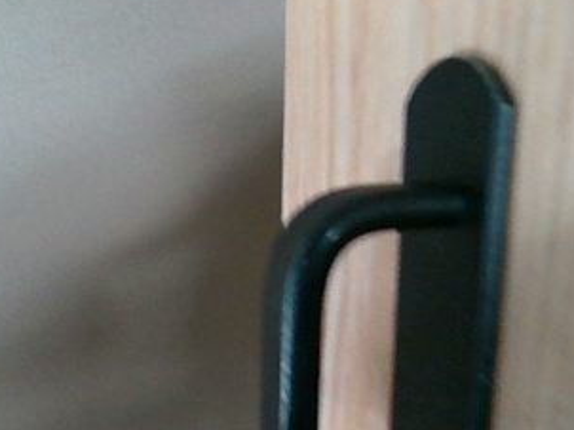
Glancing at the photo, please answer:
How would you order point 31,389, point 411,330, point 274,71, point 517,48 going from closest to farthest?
point 517,48
point 411,330
point 31,389
point 274,71

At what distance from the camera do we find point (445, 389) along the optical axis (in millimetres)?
147

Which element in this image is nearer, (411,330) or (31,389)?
(411,330)

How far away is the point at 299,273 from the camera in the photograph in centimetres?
12.6

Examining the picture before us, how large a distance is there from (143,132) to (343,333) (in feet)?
0.645

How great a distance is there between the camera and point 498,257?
0.453 ft

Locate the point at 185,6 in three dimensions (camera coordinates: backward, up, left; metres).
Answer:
(-0.350, 0.094, 0.047)

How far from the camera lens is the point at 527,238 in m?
0.134

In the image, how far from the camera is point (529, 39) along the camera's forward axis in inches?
5.27

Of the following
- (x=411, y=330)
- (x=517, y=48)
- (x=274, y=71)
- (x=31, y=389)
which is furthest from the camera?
(x=274, y=71)

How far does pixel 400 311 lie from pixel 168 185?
214 millimetres

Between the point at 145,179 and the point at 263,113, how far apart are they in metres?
0.066

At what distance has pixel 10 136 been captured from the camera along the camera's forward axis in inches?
12.80

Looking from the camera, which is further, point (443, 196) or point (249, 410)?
point (249, 410)

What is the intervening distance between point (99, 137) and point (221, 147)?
0.194ft

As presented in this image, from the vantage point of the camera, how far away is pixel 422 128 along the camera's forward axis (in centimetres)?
15.5

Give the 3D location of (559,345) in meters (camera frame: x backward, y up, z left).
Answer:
(-0.127, -0.022, -0.045)

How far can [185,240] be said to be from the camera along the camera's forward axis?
36.2 centimetres

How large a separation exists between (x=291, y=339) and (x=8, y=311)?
24.7cm

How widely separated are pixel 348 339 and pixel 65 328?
0.206 m

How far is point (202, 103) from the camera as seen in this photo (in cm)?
35.7

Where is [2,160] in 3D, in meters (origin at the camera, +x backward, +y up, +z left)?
(-0.325, 0.025, 0.128)

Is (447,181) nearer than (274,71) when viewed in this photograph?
Yes
